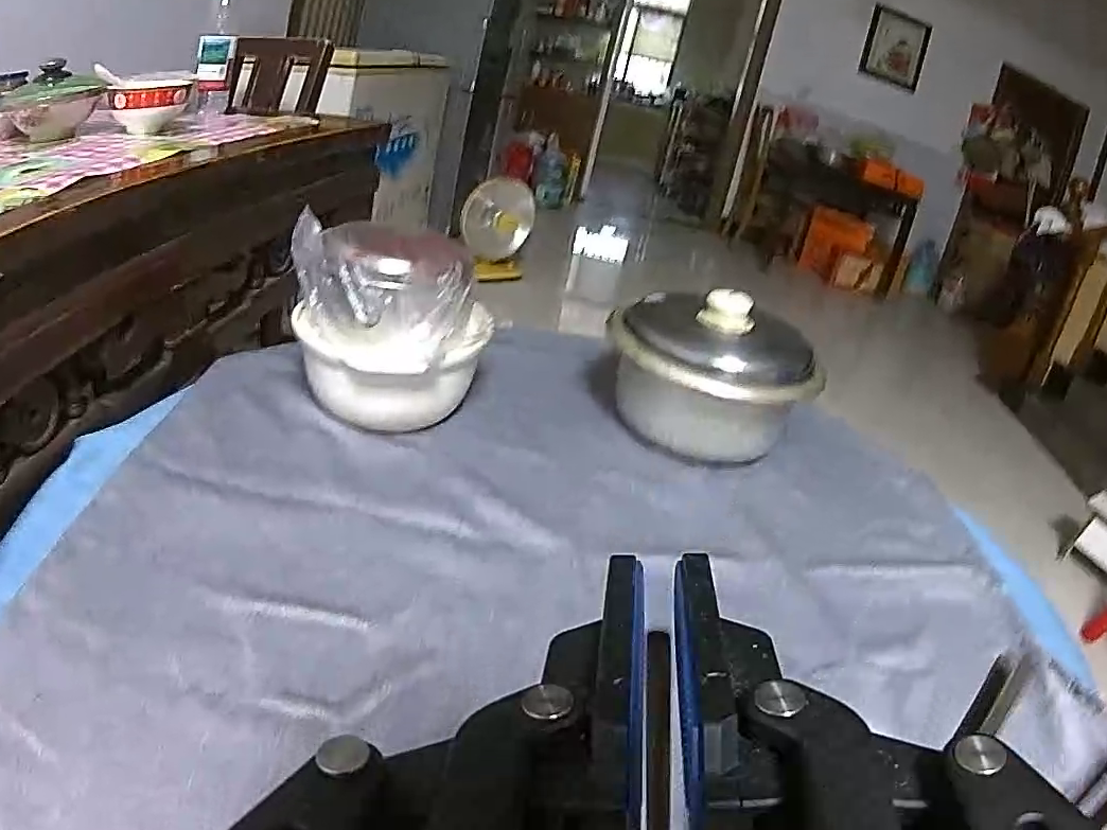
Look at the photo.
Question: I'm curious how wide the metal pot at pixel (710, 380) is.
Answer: 201 millimeters.

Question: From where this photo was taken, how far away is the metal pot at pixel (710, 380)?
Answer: 562 millimeters.

